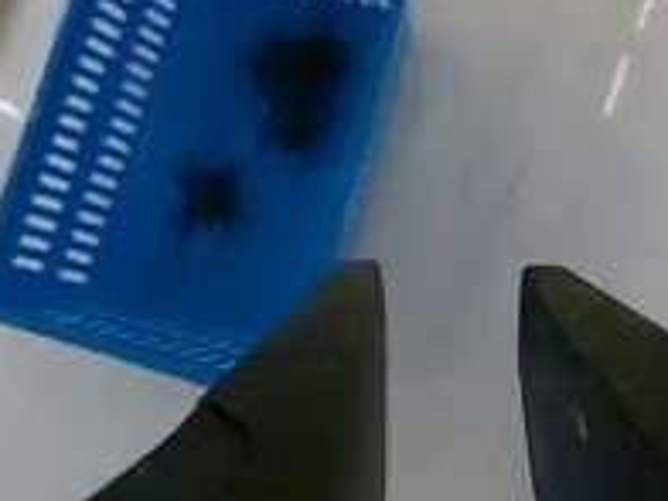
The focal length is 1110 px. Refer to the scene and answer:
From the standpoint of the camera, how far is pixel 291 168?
0.391 meters

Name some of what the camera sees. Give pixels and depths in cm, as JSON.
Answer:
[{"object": "blue basket", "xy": [107, 161], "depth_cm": 39.7}]

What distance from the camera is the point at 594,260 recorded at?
14.28 inches

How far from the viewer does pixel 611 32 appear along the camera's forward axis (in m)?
0.372

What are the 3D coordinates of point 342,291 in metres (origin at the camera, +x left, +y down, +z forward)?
(-0.001, 0.003, 0.099)

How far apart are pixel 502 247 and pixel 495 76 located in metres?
0.060

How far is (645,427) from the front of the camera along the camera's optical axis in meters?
0.073

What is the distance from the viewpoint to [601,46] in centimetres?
37.2

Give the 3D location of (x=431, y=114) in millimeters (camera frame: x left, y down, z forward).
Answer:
(-34, -48, 385)

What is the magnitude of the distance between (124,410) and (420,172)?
13.4 cm

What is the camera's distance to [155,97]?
1.337 feet

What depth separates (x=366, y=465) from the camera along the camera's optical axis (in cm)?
7.6

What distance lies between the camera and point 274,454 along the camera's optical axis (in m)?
0.069

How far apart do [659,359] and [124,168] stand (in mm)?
338

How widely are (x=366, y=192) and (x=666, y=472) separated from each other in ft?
1.050
